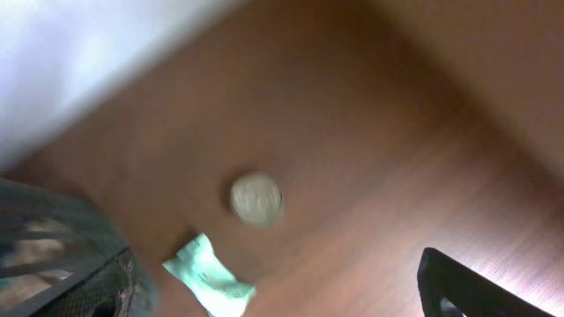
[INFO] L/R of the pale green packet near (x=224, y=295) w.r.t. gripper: left
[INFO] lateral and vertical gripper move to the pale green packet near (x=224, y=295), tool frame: 2.9 inches left / 10.0 inches down
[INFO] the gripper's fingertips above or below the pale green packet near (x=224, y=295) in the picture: above
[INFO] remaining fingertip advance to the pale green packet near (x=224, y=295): 7.7 inches
